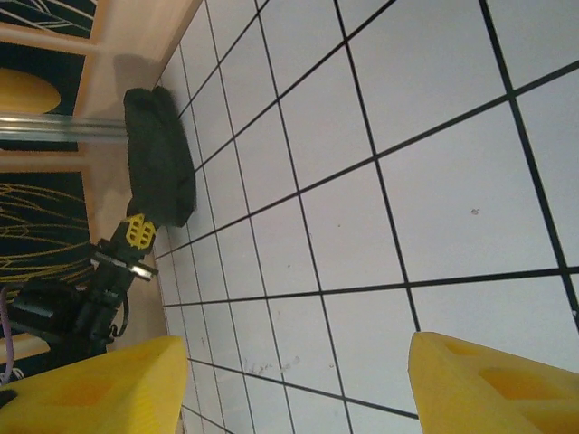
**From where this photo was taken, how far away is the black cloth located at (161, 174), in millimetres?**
The camera sees the black cloth located at (161, 174) at a depth of 554 mm.

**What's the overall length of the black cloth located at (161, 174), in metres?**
The maximum extent of the black cloth located at (161, 174) is roughly 0.22 m.

